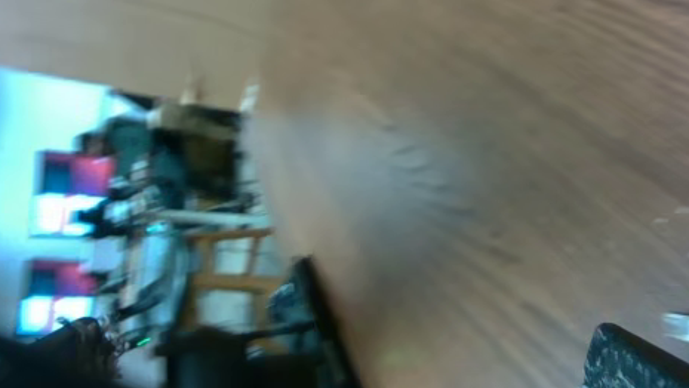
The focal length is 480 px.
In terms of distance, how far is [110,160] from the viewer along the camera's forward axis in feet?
11.75

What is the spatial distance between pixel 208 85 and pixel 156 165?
3.09 m

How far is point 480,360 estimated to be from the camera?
1.020 ft

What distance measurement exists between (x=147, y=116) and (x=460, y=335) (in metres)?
3.79

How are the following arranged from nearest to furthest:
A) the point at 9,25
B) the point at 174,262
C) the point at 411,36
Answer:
the point at 411,36, the point at 9,25, the point at 174,262

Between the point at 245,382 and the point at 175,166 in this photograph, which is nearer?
the point at 245,382

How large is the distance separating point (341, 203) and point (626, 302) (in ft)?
1.04

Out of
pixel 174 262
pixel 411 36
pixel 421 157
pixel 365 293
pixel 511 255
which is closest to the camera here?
pixel 511 255

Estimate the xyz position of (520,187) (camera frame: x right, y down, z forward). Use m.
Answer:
(0.109, -0.004, 0.293)

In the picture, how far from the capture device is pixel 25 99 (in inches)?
132.56

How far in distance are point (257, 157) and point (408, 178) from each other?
18.05 inches

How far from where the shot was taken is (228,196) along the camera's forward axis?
3.85 meters

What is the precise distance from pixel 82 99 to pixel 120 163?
527 mm

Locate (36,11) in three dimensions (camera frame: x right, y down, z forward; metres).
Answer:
(-0.457, -0.271, 0.704)

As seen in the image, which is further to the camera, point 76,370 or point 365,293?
point 365,293

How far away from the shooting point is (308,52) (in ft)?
2.12

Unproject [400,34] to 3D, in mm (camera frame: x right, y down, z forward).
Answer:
(52, -147, 436)

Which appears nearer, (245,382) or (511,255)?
(511,255)

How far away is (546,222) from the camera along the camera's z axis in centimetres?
27.4

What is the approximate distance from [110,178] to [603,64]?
3.83 m

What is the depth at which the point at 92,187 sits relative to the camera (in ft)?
11.72

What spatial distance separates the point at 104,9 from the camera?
73.0 cm

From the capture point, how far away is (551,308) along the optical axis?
0.871 feet
